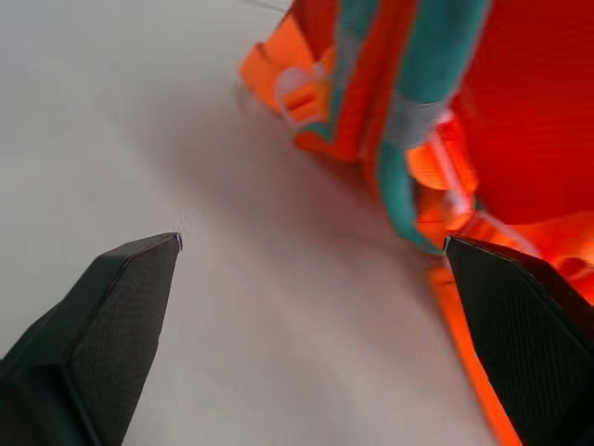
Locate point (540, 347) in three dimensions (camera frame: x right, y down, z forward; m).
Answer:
(0.043, 0.022, 0.063)

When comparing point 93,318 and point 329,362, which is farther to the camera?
point 329,362

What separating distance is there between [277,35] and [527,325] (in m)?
0.211

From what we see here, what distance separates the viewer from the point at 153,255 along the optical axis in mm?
84

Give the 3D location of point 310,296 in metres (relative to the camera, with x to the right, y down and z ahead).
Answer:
(0.009, 0.035, 0.172)

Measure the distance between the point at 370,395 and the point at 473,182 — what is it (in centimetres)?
10.1

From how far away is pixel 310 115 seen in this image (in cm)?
20.4

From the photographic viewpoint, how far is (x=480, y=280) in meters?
0.085

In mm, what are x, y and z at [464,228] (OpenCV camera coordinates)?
(79, 2, 166)

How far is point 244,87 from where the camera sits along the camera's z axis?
266mm

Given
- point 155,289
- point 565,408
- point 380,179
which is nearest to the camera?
point 565,408

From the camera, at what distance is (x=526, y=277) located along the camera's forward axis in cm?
6.9

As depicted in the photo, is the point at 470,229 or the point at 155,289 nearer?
the point at 155,289

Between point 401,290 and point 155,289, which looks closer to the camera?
point 155,289

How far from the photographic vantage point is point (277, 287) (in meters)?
0.172

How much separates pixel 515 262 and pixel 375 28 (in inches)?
3.37

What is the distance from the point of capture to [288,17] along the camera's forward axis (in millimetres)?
219

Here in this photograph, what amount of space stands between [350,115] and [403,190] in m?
0.038

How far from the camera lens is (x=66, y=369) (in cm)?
5.4

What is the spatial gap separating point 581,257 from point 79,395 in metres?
0.178

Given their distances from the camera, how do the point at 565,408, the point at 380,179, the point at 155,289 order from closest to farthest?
1. the point at 565,408
2. the point at 155,289
3. the point at 380,179

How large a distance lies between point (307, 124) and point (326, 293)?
0.292ft

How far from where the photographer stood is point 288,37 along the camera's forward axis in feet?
0.723
